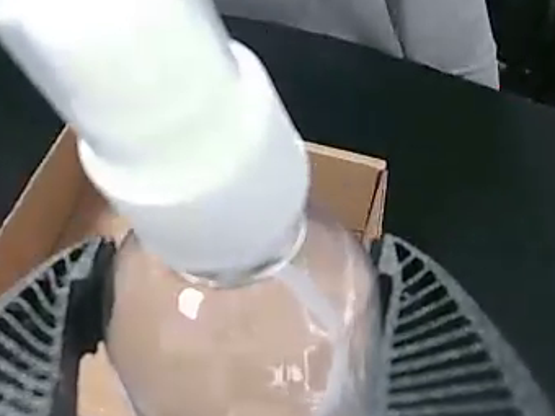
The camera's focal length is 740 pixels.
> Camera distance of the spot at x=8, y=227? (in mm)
About 326 mm
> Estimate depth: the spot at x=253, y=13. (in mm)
About 469 mm
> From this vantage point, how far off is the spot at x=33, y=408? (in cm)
About 9 cm
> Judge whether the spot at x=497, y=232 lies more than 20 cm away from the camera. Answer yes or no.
Yes
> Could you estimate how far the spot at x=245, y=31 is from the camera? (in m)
About 0.46 m
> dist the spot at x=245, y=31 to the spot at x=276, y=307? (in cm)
About 38 cm
